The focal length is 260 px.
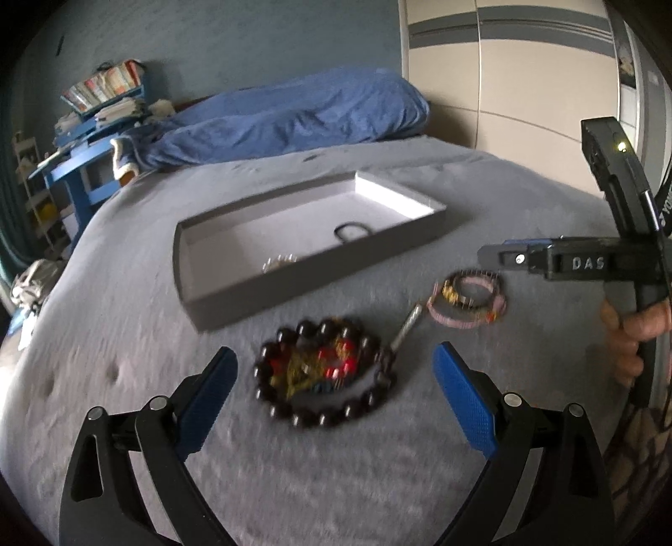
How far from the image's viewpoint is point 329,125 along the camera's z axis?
36.71 inches

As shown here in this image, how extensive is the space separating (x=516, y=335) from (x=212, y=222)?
369 millimetres

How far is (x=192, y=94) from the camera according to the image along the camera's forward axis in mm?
1184

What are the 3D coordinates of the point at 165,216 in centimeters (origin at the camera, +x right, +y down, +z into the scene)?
(-34.1, -12.3, 42.6)

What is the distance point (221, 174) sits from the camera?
0.640 m

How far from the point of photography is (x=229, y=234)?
0.322 m

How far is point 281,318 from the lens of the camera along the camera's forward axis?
7.94 inches

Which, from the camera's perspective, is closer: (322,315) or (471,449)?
(471,449)

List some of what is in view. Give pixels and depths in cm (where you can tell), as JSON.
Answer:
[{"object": "blue blanket", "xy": [286, 114], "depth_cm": 88.8}, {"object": "dark bead bracelet", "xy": [326, 374]}, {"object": "pearl ring clip", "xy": [279, 263]}, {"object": "shallow grey tray", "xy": [294, 290], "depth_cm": 21.5}, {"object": "black hair tie", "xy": [351, 231]}, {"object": "beige wardrobe", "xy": [525, 84]}]

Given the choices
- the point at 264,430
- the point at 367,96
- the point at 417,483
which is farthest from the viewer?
the point at 367,96

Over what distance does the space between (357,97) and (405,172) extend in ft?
2.180

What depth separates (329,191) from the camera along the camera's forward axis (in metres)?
0.394

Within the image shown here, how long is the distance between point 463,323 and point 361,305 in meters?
0.083

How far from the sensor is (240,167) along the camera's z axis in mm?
676

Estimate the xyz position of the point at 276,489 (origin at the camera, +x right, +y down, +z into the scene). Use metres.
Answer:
(-0.031, 0.109, 0.098)

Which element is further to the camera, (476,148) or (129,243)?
(476,148)

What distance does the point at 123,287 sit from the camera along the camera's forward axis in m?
0.244

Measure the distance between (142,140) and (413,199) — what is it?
1.089 meters
